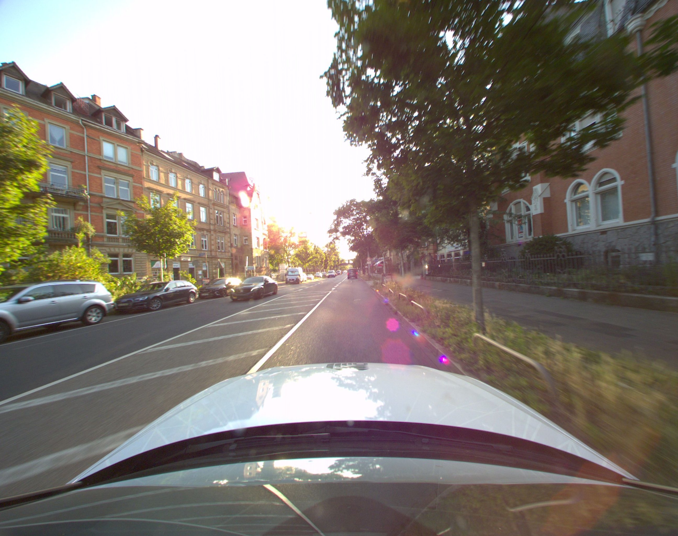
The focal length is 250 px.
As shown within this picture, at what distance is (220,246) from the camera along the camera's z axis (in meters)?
38.8

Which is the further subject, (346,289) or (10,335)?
(346,289)

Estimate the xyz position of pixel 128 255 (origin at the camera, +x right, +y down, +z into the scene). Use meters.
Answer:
(-23.42, -1.19, 27.64)

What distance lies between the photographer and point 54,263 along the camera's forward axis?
44.6 ft

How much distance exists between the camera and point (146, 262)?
27797 millimetres

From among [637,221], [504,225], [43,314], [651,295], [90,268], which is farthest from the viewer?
[504,225]

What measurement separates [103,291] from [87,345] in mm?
5190

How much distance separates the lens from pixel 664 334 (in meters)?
4.01

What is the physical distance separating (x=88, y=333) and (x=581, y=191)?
22.7 metres

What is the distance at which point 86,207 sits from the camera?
77.8 feet

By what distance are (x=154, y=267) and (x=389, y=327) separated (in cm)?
3164

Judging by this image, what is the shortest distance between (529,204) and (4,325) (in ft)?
82.5

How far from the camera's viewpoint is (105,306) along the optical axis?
989 centimetres

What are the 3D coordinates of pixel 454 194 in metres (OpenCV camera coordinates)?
(2.32, -1.49, 5.31)

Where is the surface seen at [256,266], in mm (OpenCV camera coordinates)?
(-15939, 72, 46361)

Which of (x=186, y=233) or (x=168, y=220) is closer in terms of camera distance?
(x=168, y=220)

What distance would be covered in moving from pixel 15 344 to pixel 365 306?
411 inches

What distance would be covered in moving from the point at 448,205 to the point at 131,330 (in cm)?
981

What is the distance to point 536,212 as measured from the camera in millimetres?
15943

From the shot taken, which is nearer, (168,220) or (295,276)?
(168,220)

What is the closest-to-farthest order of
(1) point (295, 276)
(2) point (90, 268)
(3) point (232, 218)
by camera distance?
(2) point (90, 268), (1) point (295, 276), (3) point (232, 218)

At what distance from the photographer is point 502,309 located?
712 centimetres

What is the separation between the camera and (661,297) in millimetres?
5309
